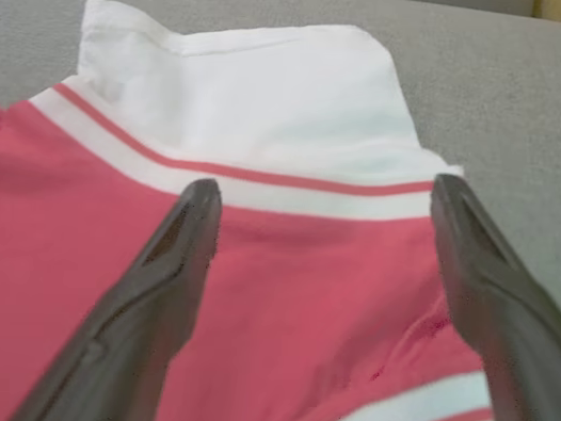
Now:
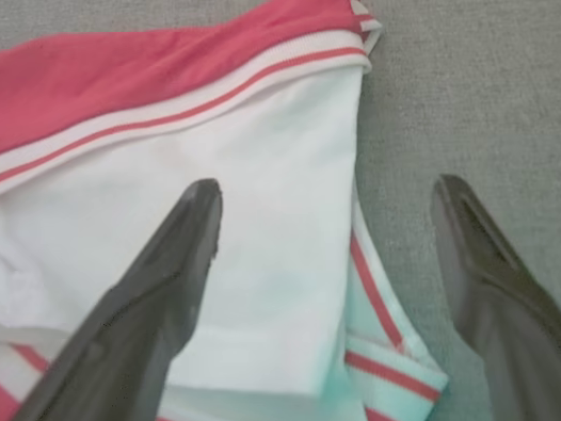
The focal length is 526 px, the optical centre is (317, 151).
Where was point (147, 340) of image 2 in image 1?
on the gripper
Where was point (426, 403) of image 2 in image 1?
out of view
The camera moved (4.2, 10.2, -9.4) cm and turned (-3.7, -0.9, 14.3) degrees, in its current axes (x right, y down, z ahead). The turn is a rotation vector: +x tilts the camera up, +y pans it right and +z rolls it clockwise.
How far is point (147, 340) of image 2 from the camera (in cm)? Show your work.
In image 1: it moves with the camera, so can't triangulate
Estimated depth ≈ 7.3 cm
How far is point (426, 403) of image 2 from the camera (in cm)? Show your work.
In image 1: out of view, so can't triangulate
Estimated depth ≈ 14.6 cm
